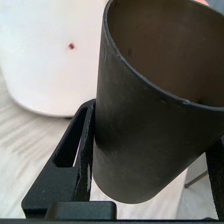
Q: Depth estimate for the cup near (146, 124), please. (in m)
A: 0.084 m
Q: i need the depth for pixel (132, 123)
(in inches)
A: 3.5 in
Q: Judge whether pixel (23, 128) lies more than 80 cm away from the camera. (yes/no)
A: no
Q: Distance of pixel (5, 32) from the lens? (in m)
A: 0.279 m
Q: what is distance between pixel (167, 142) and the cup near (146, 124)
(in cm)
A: 1.4 cm
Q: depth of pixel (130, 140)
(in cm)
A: 9.8 cm
